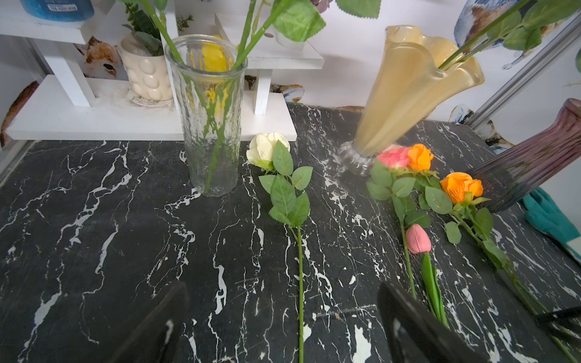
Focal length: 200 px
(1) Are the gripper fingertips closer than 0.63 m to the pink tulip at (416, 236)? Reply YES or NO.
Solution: YES.
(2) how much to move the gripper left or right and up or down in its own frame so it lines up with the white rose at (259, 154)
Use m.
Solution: 0.045 m left; 0.043 m down.
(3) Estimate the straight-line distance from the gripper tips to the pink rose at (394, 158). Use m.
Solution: 0.416 m.
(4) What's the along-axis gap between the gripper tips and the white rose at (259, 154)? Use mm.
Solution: 282 mm.
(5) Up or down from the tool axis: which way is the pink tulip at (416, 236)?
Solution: Down.
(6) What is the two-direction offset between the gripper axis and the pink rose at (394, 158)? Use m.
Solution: 0.233 m right; 0.072 m down.
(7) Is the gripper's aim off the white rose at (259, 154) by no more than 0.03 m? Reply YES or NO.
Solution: NO.
